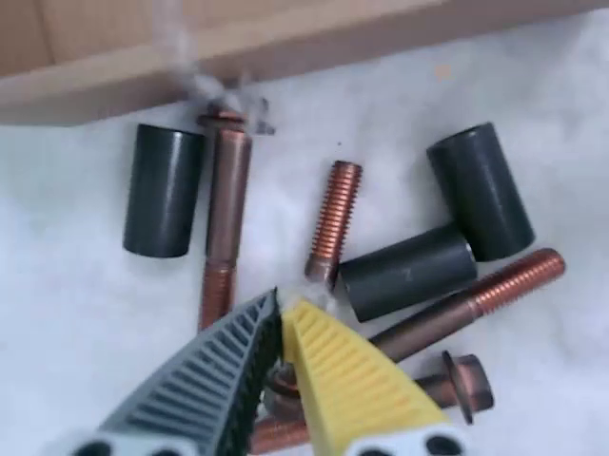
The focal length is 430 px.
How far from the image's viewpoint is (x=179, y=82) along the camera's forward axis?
101 millimetres

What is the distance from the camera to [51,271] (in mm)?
135

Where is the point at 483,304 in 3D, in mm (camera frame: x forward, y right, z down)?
(125, 52, 22)

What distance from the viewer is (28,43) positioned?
0.349 ft

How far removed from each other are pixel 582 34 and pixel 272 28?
0.097 metres

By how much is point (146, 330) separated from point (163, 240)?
0.122 feet

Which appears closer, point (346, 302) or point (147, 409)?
point (147, 409)

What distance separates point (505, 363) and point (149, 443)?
111 mm

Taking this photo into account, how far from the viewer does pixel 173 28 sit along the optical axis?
122mm

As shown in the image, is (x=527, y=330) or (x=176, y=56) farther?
(x=527, y=330)

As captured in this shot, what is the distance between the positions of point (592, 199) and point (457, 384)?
69 mm

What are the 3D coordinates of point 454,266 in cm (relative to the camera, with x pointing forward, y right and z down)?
(11.8, 4.1, 1.0)

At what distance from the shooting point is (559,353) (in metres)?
0.137

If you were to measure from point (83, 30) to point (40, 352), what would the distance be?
10.0 centimetres

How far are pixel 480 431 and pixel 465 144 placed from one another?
0.309ft

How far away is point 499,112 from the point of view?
126 mm

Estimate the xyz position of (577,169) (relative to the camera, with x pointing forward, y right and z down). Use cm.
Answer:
(12.9, 8.1, -1.8)

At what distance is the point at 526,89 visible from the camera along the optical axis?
4.94 inches

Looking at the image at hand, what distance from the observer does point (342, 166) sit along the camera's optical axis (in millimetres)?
123

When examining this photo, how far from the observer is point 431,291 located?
0.398 feet

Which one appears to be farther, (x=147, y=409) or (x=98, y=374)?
(x=98, y=374)
